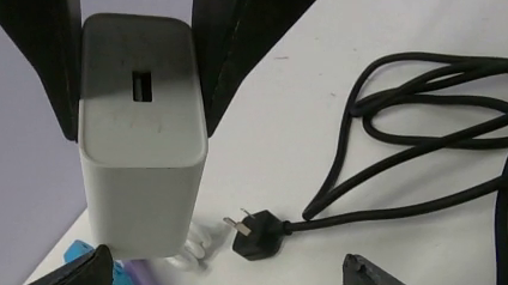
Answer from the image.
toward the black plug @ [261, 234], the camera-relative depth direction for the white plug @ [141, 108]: farther
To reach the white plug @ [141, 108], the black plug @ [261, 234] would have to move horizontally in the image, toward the left.
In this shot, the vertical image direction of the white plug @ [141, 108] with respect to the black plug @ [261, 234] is up.
